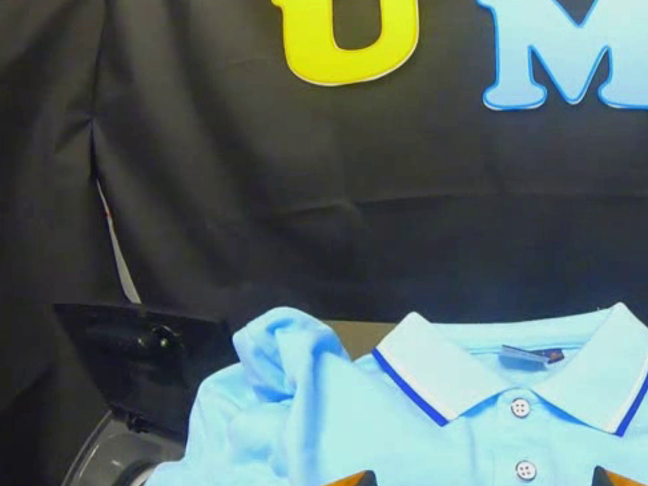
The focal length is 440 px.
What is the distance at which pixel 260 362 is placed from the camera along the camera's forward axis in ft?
0.756

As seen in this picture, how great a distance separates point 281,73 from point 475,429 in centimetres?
89.3

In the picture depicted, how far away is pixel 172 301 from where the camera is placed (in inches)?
42.17

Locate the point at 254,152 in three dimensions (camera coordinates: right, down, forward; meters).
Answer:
(-0.163, -0.224, 0.935)

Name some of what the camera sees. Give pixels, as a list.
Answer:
- washing machine [109,478]

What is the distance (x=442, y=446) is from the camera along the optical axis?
15.8cm

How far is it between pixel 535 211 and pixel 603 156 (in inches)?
6.84

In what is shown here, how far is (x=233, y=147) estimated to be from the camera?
942 millimetres

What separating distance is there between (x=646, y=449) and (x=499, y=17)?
0.800 m

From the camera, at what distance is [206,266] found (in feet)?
3.385

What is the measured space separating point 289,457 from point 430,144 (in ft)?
2.407

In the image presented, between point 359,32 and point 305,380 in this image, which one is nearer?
point 305,380

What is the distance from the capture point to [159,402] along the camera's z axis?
1.663ft

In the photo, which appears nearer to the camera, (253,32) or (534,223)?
(534,223)

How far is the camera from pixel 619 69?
0.567 m

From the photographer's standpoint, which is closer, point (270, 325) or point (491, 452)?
point (491, 452)

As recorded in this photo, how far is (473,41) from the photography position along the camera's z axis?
697mm

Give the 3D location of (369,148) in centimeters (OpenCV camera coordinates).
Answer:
(7.9, -21.4, 85.3)
